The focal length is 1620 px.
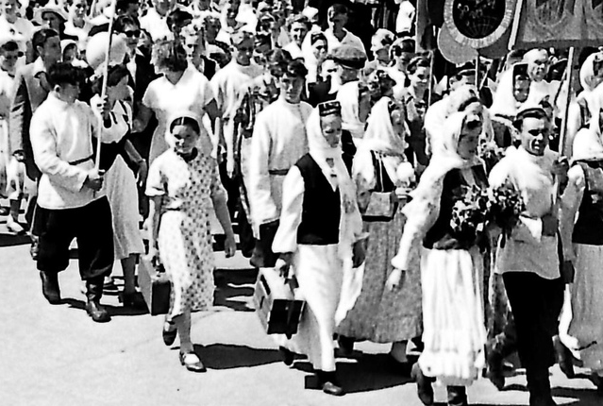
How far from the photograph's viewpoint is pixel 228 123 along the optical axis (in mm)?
11960

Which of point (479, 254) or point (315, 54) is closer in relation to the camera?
point (479, 254)

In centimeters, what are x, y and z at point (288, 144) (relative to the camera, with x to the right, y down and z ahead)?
(-8, -34, 950)

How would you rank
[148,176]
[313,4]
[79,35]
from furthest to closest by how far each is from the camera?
[313,4]
[79,35]
[148,176]

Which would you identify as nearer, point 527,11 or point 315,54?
point 527,11

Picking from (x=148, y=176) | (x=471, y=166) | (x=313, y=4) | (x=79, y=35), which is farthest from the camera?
(x=313, y=4)

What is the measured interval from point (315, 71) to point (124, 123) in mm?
2696

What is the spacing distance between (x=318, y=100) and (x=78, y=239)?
1.78 metres

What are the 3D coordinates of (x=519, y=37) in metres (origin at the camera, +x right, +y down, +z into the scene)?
(1.15, -0.87, 8.49)

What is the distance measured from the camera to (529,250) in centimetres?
808

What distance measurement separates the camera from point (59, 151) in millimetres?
10170

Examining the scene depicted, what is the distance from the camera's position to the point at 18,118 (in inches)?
469

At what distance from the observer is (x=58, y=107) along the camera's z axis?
1009 cm

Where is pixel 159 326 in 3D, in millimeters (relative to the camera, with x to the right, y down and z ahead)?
(-883, 764, 10156)

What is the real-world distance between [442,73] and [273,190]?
206 centimetres

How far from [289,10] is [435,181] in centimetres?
1025

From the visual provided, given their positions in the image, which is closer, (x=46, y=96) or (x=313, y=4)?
(x=46, y=96)

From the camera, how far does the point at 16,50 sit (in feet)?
42.4

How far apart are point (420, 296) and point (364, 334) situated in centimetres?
40

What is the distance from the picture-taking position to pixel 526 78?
11.0 m

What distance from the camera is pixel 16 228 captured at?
13.1 metres

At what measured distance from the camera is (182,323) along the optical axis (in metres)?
9.29

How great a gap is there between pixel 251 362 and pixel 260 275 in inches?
19.9
